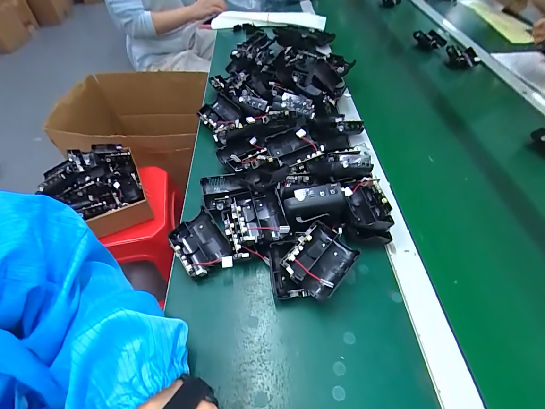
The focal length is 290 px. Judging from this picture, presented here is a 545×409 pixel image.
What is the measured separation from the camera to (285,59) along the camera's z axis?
72.0 centimetres

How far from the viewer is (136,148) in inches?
37.24

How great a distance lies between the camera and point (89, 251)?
0.947 feet

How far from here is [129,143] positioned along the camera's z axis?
93.7 centimetres

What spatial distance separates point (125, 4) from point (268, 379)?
1.274 meters

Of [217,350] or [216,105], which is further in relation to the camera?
[216,105]

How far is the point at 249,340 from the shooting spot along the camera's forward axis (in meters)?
0.332

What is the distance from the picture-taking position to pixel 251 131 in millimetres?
527

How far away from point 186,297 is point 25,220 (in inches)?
7.48

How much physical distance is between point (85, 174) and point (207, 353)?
0.630 metres

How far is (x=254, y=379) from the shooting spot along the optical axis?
1.008 feet

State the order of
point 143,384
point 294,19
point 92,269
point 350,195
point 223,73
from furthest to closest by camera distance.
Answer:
point 294,19 → point 223,73 → point 350,195 → point 92,269 → point 143,384

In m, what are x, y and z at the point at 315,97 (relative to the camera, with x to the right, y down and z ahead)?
(0.080, -0.198, 0.537)

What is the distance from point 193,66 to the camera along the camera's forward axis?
129.7cm

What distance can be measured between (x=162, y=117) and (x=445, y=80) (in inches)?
43.89

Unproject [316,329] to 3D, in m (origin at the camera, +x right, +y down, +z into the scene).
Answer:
(0.052, 0.147, 0.340)

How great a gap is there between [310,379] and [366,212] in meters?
0.221

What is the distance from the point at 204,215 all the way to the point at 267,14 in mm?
839

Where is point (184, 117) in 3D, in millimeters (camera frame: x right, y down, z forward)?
(-401, -399, 1320)

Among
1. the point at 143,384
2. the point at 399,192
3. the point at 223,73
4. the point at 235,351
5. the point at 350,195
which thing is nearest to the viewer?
the point at 143,384

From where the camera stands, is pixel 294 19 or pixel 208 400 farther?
pixel 294 19

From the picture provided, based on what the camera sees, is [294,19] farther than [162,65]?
No

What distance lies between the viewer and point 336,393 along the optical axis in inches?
11.82
